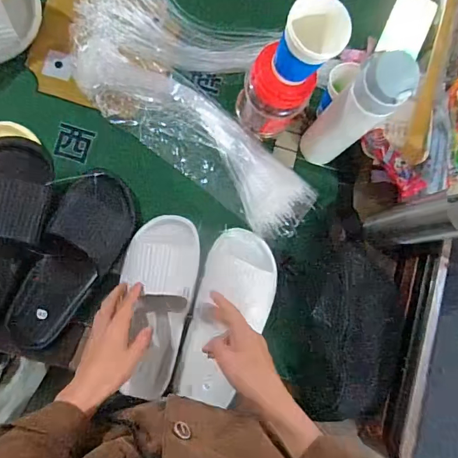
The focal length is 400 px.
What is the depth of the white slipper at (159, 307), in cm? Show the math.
Edge pixels: (173, 214), (132, 397)
Real size parallel to the image plane ≈ 27.0 cm
Size in the image = √((173 - 132)² + (397 - 214)²) = 188 px
Depth = focal length · real size / size in the image = 400 · 27.0 / 188 = 57.4 cm
